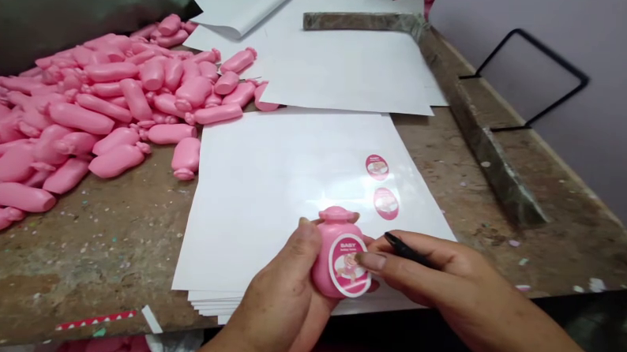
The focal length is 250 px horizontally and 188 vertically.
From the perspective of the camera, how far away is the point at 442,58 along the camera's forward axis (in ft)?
1.393

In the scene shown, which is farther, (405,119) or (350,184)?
(405,119)

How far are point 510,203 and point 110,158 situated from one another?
1.637 feet

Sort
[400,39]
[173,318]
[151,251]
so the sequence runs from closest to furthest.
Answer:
1. [173,318]
2. [151,251]
3. [400,39]

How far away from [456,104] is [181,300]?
479 mm

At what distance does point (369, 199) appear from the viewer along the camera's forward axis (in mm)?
286

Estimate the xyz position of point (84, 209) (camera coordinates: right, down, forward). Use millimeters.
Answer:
(-316, 61, 291)

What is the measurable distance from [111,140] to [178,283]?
28.9cm

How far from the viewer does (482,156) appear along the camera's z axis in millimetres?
341

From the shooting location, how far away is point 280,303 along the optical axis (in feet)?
0.460

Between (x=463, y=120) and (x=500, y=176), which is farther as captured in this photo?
(x=463, y=120)

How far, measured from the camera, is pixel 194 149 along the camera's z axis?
328 mm

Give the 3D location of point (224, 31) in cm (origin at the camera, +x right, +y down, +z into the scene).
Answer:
(-18.7, -40.1, 51.1)

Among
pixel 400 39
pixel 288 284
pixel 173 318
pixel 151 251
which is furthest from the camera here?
pixel 400 39

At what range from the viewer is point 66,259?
24.9 centimetres

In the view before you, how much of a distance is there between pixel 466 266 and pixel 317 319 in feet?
0.359

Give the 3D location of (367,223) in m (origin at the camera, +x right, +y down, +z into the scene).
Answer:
(0.054, 0.066, 0.267)

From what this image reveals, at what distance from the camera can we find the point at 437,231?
0.283m

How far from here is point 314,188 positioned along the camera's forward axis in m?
0.290

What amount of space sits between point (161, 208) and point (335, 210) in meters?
0.241

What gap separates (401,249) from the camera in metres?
0.168

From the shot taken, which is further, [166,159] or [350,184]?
[166,159]

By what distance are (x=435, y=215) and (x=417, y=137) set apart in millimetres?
149
